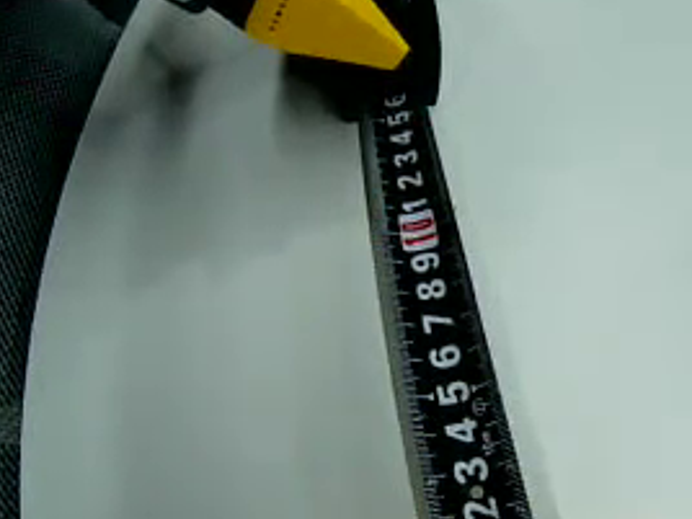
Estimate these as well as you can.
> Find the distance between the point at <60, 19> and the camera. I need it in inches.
Approximately 11.6in
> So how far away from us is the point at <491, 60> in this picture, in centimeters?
Approximately 20.2cm
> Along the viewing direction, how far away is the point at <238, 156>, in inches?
Approximately 8.4in
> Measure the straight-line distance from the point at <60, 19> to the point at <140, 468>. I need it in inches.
Approximately 11.0in
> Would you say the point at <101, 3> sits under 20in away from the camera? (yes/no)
Yes
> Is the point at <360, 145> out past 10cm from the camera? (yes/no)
Yes
